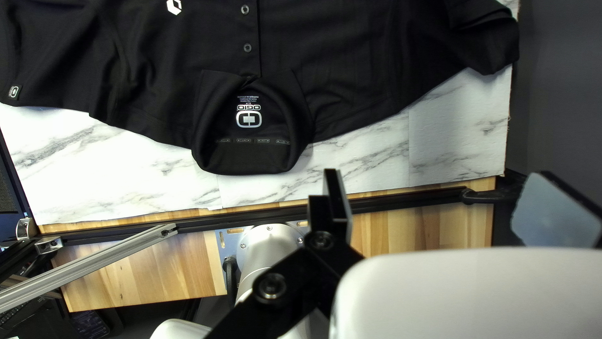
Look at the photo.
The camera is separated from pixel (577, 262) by 3 inches.
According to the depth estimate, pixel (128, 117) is 19 inches from the camera.
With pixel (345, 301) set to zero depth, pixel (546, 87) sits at 17 inches.
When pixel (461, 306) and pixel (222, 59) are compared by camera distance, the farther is pixel (222, 59).
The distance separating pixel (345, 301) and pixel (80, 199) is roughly 23 inches.
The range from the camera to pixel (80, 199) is 21 inches.
